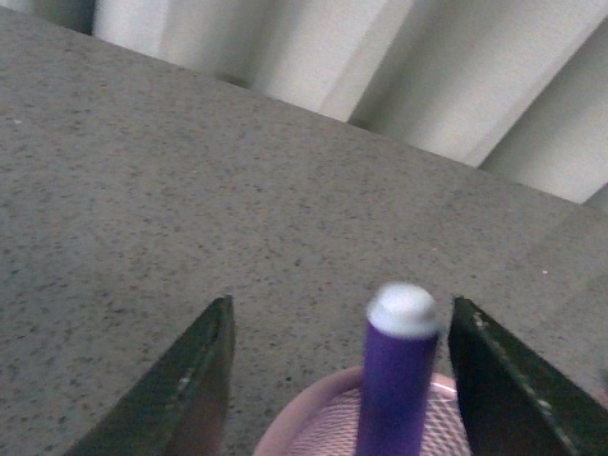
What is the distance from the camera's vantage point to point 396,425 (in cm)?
9.5

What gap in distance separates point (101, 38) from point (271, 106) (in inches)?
5.02

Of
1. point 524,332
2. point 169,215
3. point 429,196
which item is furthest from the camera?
point 429,196

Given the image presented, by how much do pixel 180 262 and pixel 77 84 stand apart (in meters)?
0.138

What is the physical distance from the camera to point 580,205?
49.3 cm

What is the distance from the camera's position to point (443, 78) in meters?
0.399

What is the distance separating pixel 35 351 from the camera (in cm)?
18.6

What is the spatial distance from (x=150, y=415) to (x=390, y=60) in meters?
0.370

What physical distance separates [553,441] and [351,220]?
25.4 cm

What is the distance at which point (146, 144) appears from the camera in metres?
0.287

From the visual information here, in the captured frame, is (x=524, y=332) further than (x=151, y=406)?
Yes

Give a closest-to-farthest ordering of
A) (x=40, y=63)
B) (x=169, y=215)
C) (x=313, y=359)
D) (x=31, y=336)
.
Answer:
1. (x=31, y=336)
2. (x=313, y=359)
3. (x=169, y=215)
4. (x=40, y=63)

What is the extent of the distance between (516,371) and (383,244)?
0.240 metres

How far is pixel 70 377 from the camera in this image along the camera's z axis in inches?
7.31

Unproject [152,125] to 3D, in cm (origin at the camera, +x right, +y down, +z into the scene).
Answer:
(-9.1, -6.1, 30.1)

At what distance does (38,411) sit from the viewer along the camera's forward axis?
0.570 feet

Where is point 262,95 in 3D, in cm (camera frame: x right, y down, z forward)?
(-3.3, -10.4, 39.6)

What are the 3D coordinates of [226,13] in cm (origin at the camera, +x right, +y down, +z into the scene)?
(-5.5, -15.4, 35.9)

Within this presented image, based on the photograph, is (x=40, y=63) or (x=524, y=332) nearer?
(x=40, y=63)

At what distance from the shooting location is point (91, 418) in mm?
179

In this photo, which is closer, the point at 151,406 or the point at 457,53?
the point at 151,406

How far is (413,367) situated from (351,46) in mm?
302

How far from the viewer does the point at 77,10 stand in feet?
1.143
